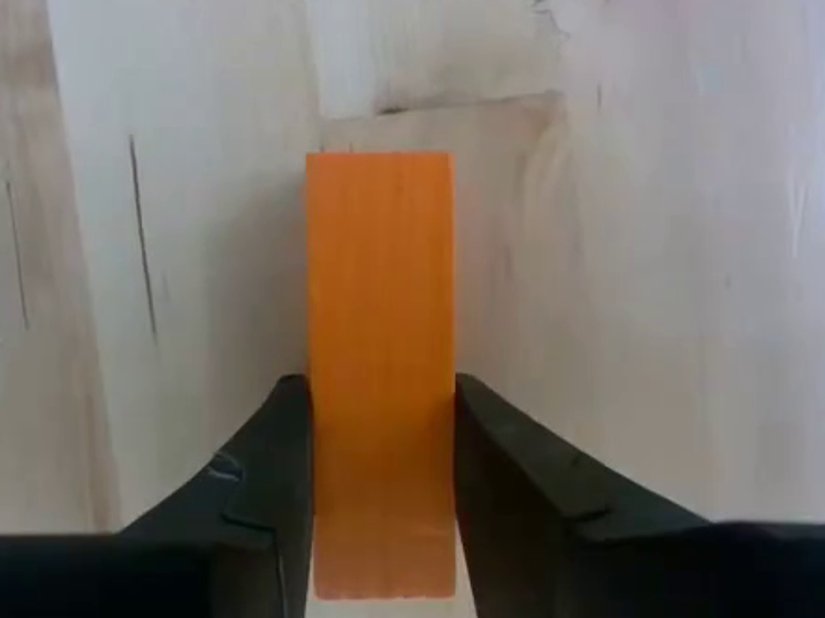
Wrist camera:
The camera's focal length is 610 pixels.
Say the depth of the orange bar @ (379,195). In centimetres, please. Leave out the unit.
8.8
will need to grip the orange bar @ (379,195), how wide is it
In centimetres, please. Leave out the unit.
2.1
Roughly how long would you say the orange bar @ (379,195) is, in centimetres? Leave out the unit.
6.5
